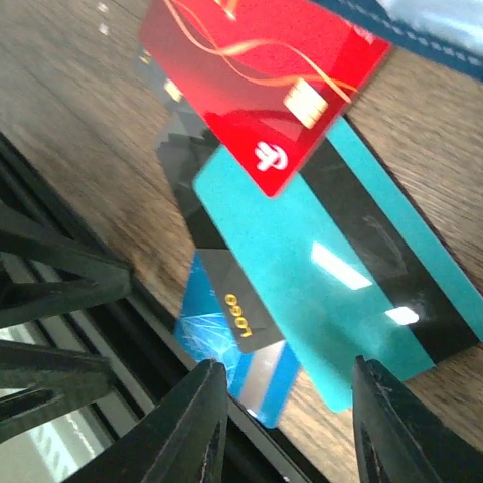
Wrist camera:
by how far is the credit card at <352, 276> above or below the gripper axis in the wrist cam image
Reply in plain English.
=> Aligning the fingers with the credit card at <352, 276>, as seen in the wrist camera, takes a vertical move of 1.9 centimetres up.
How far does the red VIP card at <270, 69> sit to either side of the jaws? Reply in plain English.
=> The side-to-side move that centers the gripper on the red VIP card at <270, 69> is 0.6 centimetres left.
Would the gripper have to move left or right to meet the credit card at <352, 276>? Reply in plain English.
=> For alignment with the credit card at <352, 276>, the direction of travel is right.
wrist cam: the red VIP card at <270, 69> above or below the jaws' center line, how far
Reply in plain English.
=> The up/down move of the end effector in its own frame that lines it up with the red VIP card at <270, 69> is 6.9 centimetres up.
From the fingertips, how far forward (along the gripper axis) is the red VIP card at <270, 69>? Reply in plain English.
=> Only counting the approach direction, the red VIP card at <270, 69> is forward of the fingertip plane by 4.8 centimetres.
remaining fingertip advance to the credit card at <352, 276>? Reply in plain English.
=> Counting only the direction the gripper points, the credit card at <352, 276> is ahead of the jaw tips by 1.9 centimetres.
